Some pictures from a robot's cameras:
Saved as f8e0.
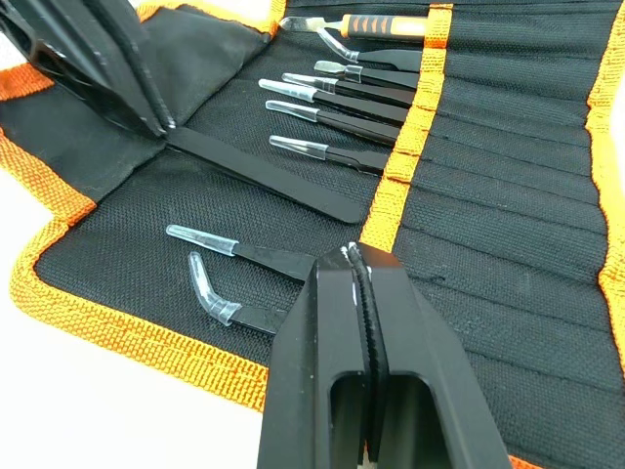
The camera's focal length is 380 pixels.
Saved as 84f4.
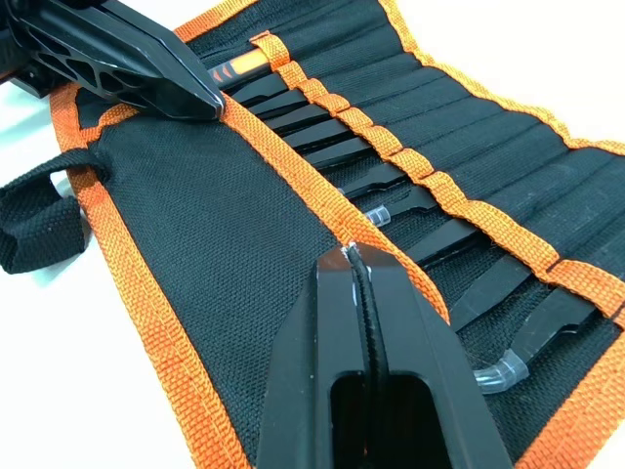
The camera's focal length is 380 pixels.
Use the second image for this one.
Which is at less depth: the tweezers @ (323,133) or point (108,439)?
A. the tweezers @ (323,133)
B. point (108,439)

B

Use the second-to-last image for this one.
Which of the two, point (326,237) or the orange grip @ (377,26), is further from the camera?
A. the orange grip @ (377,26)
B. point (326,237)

A

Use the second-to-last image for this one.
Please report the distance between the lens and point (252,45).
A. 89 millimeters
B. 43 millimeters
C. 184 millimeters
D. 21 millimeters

C

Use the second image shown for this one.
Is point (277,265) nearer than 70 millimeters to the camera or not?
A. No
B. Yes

A

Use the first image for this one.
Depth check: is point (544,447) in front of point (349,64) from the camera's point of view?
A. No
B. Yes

B

